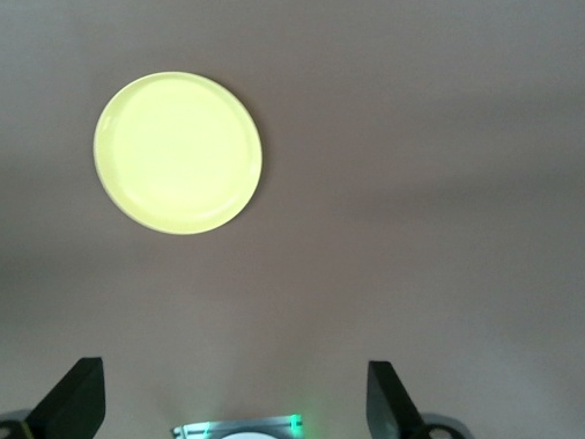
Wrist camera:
(1) gripper-frame offset to the yellow plate seen at 178,150? Report lengths in centimeters.
Solution: Left 9.0 cm / up 8.6 cm / forward 36.0 cm
